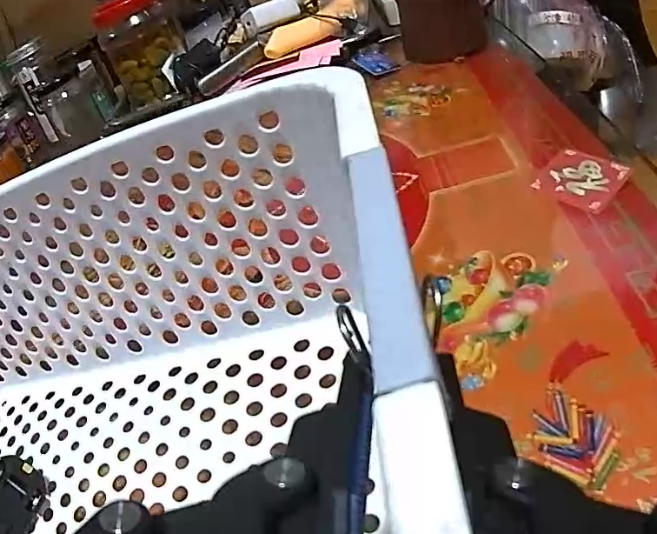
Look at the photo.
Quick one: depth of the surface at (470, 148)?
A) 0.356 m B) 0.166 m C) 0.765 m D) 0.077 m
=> A
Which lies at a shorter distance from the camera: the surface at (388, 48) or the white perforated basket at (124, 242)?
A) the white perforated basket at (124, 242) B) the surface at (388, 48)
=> A
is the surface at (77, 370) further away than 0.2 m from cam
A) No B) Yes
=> B
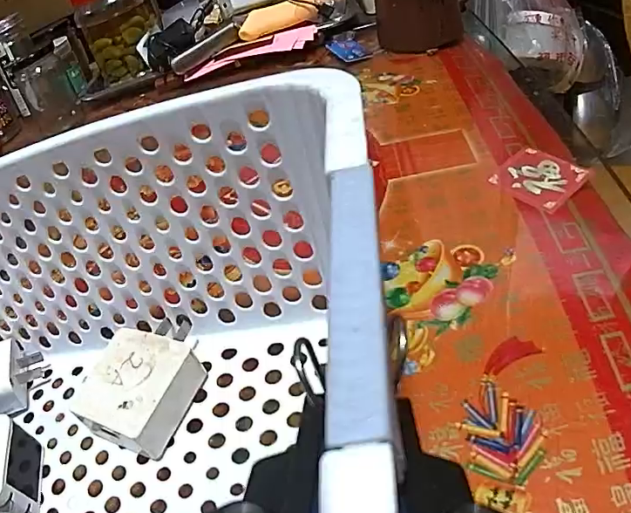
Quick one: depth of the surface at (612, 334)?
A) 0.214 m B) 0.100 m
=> A
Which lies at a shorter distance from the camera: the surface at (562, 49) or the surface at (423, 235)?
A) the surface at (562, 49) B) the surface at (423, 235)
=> B
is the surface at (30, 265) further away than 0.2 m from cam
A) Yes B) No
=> A
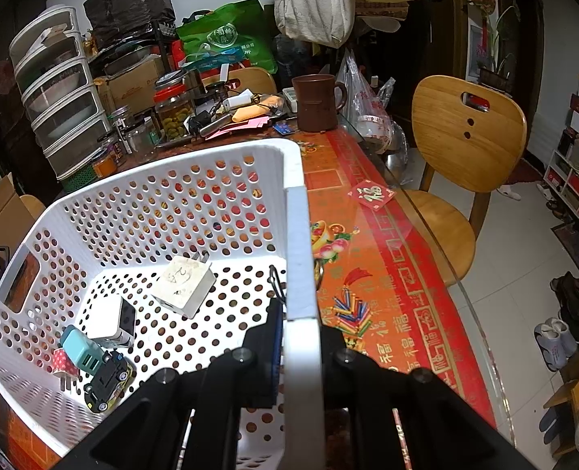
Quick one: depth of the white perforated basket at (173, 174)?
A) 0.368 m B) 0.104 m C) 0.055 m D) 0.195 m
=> D
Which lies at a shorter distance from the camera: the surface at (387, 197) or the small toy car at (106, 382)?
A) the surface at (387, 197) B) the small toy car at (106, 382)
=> B
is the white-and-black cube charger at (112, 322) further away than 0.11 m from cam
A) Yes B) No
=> A
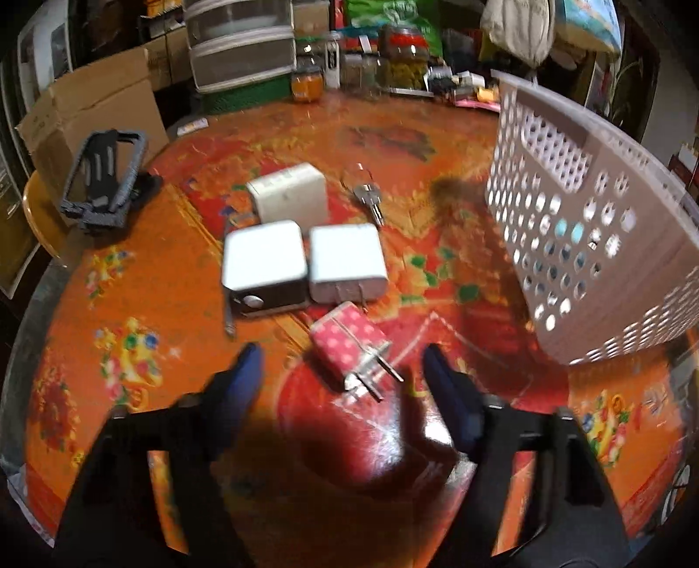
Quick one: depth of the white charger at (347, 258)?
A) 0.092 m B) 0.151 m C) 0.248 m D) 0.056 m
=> B
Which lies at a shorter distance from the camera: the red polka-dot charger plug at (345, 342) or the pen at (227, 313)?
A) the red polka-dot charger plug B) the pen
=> A
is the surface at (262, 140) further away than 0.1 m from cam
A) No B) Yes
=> B
